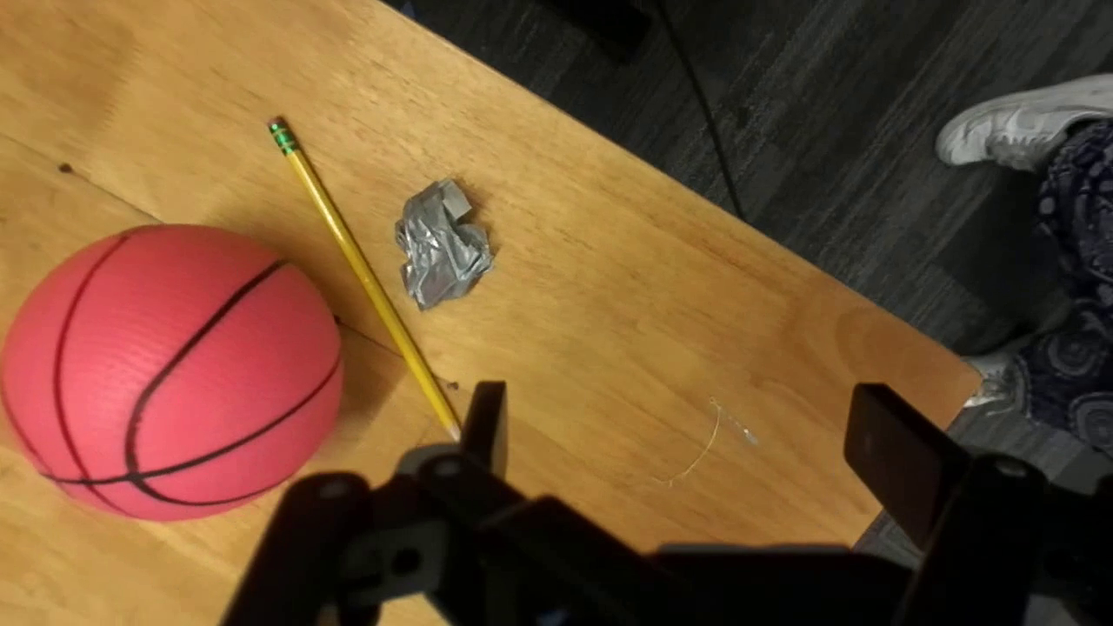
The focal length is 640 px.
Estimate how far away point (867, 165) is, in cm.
119.4
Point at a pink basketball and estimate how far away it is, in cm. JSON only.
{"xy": [171, 375], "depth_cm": 21.1}
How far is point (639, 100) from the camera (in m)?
1.162
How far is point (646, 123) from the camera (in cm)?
117.2
